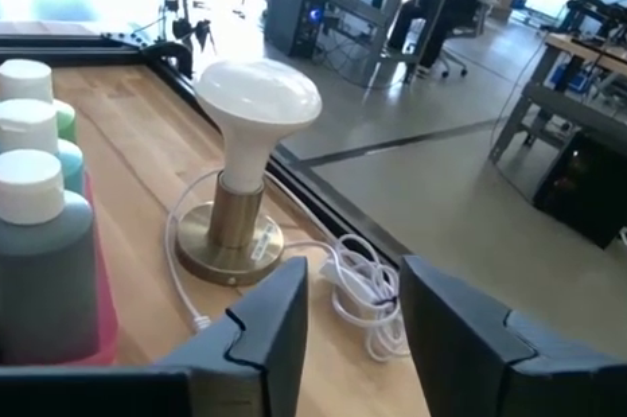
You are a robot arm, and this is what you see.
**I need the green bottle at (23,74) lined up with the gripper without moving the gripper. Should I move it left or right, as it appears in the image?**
right

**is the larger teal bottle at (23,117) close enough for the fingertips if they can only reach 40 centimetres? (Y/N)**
Y.

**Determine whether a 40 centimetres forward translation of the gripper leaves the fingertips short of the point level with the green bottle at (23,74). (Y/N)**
N.

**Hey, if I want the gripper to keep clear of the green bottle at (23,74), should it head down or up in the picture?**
down

